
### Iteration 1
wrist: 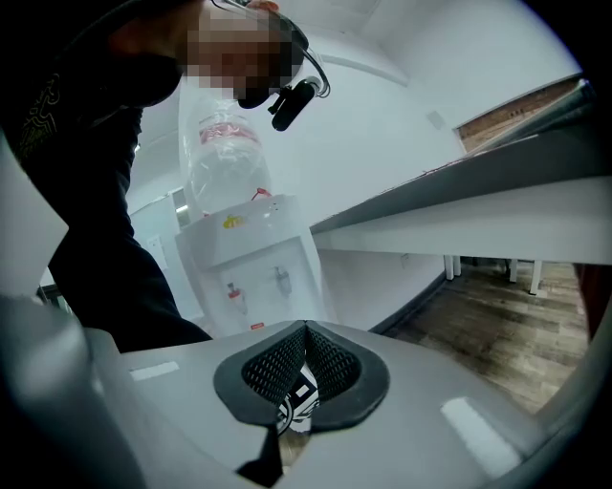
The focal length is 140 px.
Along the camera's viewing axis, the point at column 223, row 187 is 309 mm out.
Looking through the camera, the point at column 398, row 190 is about 111 mm away.

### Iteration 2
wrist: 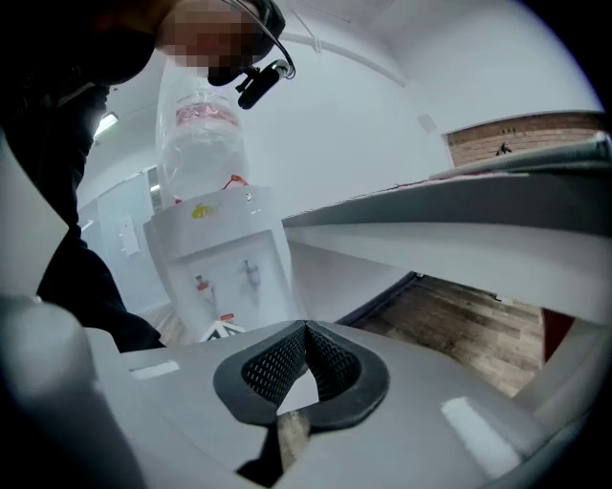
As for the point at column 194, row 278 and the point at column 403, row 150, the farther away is the point at column 403, row 150.
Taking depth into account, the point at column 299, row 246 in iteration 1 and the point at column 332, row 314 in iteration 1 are 190 mm apart.
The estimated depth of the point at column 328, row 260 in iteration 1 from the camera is 668 mm.
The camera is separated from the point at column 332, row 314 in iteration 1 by 339 mm.
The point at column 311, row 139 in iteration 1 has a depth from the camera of 633 mm.
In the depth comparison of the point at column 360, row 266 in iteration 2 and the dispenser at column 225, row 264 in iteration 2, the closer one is the dispenser at column 225, row 264 in iteration 2.
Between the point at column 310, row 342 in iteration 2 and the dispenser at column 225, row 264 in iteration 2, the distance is 254 mm.
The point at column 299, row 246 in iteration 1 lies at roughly 317 mm from the camera.
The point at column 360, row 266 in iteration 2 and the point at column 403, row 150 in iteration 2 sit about 998 mm from each other.
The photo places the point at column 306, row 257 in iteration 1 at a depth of 322 mm.
